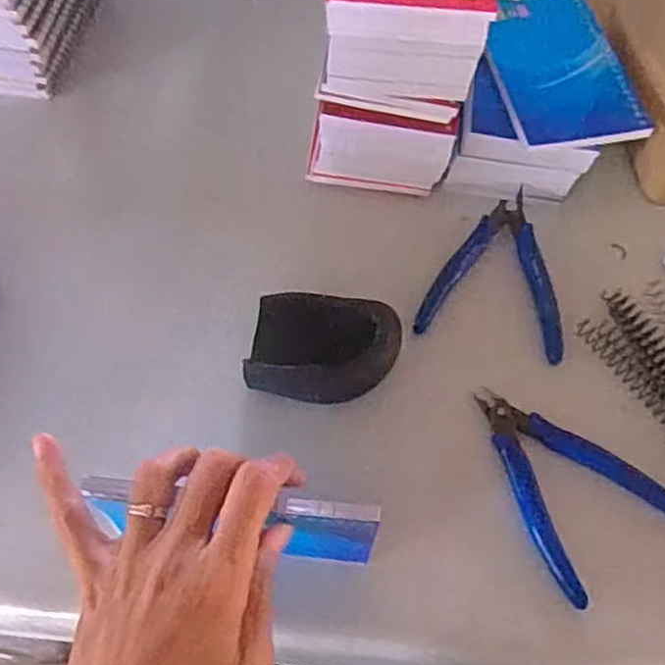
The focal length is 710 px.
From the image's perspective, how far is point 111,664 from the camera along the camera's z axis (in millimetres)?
265

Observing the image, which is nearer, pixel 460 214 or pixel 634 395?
pixel 634 395

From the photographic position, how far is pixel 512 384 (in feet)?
1.40

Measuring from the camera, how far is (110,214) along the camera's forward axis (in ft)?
1.54

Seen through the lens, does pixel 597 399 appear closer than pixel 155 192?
Yes

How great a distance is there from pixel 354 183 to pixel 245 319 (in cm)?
12.2

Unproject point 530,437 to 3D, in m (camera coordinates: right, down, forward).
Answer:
(0.113, 0.060, 0.406)

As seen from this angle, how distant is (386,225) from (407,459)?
162mm

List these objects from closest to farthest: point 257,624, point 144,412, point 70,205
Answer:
point 257,624, point 144,412, point 70,205

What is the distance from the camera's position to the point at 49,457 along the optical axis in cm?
29.6

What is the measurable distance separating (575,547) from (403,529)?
0.298 feet

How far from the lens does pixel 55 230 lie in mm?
455

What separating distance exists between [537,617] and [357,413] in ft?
0.47

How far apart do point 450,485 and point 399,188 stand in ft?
0.66

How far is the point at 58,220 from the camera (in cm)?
46.1

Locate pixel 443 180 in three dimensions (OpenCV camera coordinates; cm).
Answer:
(7.4, -10.1, 47.6)

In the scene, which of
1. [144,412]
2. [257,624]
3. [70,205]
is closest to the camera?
[257,624]

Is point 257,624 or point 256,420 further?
point 256,420

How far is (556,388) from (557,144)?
5.81 inches

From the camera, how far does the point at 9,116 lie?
0.51 meters

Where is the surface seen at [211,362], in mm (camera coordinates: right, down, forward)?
(-72, 18, 419)

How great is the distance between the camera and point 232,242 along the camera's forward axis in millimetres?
461

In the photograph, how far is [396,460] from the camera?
0.40 meters
